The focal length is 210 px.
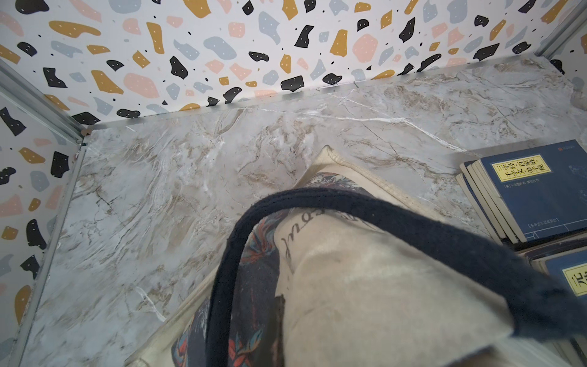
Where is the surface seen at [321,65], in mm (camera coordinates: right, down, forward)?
(74, -274, 482)

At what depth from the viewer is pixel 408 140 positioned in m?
0.425

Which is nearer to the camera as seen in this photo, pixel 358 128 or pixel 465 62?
pixel 358 128

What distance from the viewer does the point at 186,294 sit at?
0.318m

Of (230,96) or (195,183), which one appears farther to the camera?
(230,96)

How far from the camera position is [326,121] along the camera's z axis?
455 mm

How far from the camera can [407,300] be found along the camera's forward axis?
0.071 metres

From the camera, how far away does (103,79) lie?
1.366 feet

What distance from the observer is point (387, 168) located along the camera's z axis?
0.398 m

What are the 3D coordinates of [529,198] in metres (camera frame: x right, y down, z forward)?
(0.362, 0.009, 0.311)

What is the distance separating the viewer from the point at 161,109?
494 millimetres

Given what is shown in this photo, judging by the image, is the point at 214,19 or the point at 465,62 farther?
the point at 465,62

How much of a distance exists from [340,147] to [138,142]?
43.3cm

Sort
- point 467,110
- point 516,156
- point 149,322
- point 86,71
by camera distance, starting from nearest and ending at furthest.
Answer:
point 149,322 → point 516,156 → point 86,71 → point 467,110

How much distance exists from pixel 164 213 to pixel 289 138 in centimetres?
27.6

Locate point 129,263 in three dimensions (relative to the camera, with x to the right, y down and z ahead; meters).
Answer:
(-0.266, 0.112, 0.342)

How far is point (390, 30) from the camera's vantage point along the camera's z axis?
443 millimetres

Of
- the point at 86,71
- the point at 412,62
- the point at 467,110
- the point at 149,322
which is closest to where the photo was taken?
the point at 149,322

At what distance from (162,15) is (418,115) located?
524mm

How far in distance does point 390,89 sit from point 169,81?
19.69 inches

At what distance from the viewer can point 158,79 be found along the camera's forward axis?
1.431 ft

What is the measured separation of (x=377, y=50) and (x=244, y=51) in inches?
11.79

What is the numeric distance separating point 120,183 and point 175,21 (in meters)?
0.299
